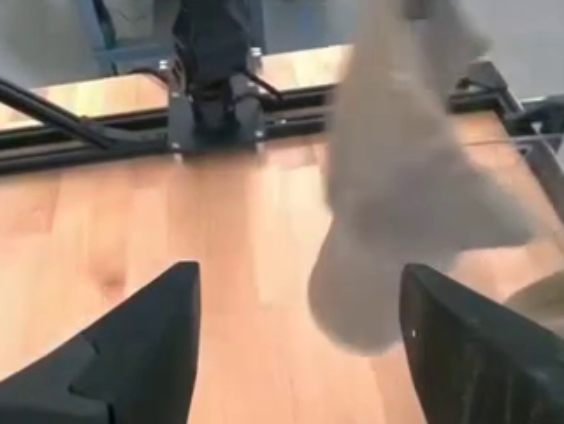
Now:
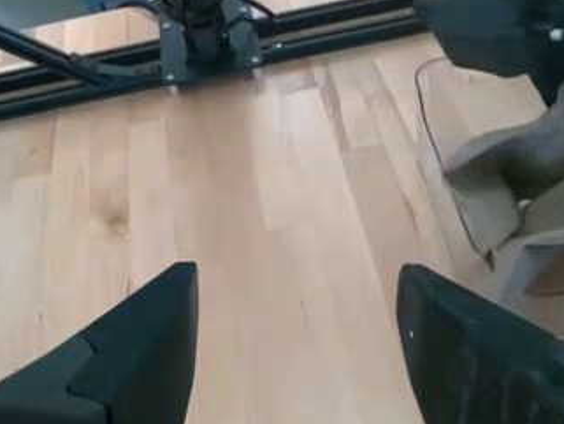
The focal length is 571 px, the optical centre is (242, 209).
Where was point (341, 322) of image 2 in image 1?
[330, 403]
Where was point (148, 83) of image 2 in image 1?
[153, 150]
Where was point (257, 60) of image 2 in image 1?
[261, 135]
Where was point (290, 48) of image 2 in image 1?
[293, 125]
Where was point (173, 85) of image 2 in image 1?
[177, 153]
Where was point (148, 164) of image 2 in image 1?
[147, 229]
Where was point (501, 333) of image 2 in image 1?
on the gripper
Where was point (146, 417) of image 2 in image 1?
on the gripper
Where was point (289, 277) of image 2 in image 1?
[279, 352]
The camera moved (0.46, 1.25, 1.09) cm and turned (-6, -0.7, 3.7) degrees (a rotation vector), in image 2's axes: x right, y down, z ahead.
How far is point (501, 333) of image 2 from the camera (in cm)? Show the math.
In image 1: it moves with the camera, so can't triangulate
Estimated depth ≈ 7.7 cm
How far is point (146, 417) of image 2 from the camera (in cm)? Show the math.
In image 1: it moves with the camera, so can't triangulate
Estimated depth ≈ 7.2 cm
